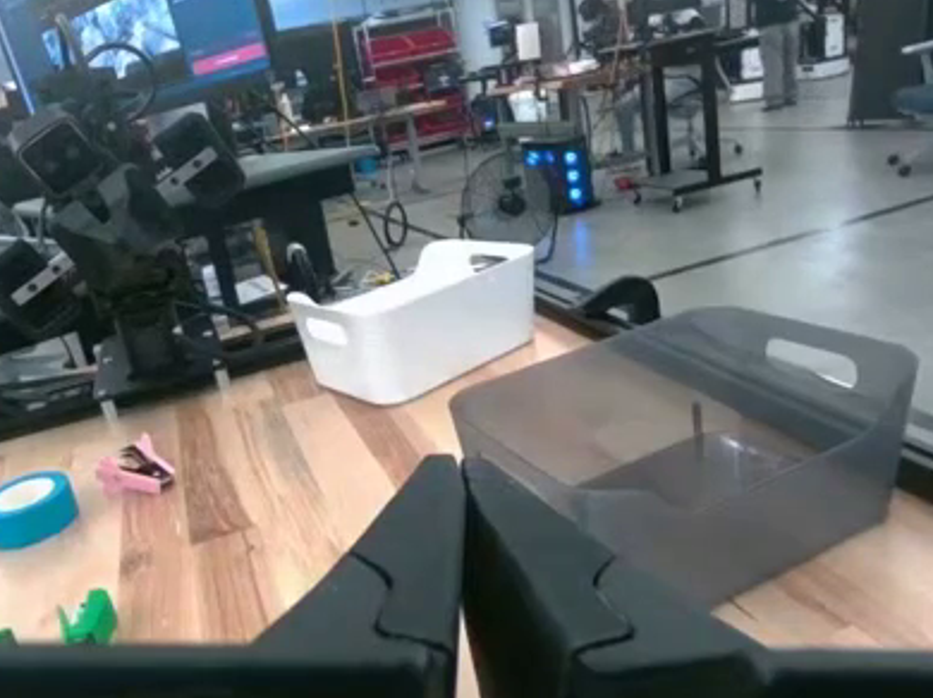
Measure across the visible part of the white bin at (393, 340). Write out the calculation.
Physical size ≈ 20.4 cm
Edge pixels: (309, 361), (532, 281)
Apparent size = √((532 - 309)² + (361 - 281)²) = 237 px
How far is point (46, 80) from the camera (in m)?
0.585
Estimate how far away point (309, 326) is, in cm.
66.0
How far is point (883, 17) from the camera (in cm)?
471.8
